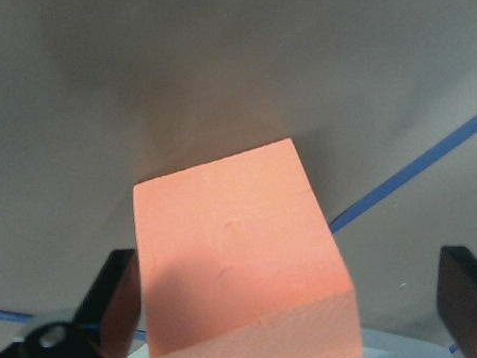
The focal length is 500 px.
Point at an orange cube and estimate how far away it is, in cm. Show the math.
Location: (249, 291)
Opposite edges: (146, 305), (337, 248)
Size in pixels = √((337 − 146)² + (305 − 248)²) = 199 px
Physical size ≈ 5.9 cm
Distance from the camera = focal length × physical size / size in pixels = 500 × 5.9 / 199 = 14.8 cm
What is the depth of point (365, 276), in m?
0.283
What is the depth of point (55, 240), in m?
0.201
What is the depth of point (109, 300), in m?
0.113
